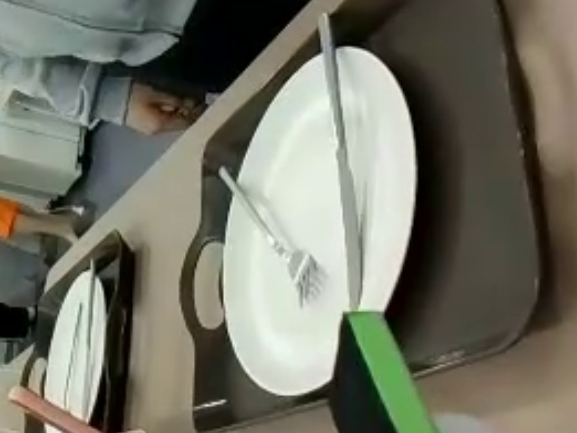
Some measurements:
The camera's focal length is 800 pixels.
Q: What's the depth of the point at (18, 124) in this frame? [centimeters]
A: 398.5 cm
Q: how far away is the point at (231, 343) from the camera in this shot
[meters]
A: 0.665 m
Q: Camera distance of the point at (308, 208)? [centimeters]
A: 63.1 cm
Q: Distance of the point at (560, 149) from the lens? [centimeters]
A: 42.5 cm
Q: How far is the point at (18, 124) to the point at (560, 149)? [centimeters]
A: 390.4 cm
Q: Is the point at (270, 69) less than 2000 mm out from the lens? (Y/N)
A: Y
